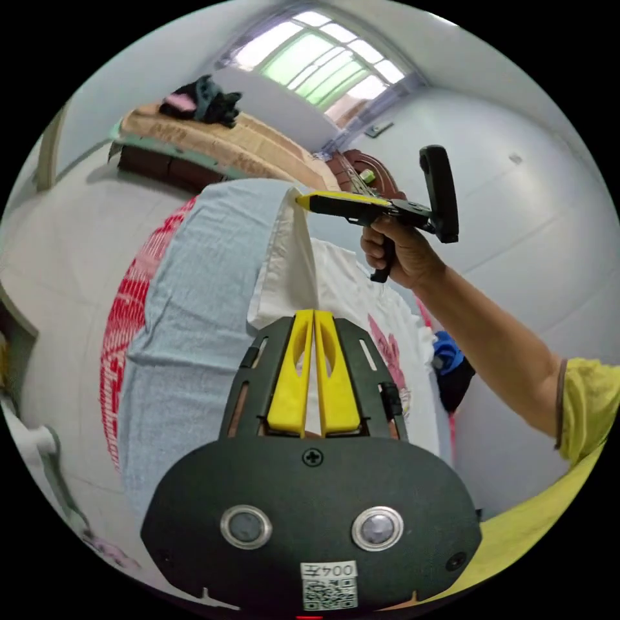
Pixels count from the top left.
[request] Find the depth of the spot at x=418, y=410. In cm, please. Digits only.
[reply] 43.1
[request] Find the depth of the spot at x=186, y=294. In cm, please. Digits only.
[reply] 17.5
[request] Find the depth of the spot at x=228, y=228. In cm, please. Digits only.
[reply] 25.2
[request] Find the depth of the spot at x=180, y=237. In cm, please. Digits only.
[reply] 19.0
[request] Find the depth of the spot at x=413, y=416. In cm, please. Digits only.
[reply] 39.4
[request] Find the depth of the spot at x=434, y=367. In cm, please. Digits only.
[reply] 69.0
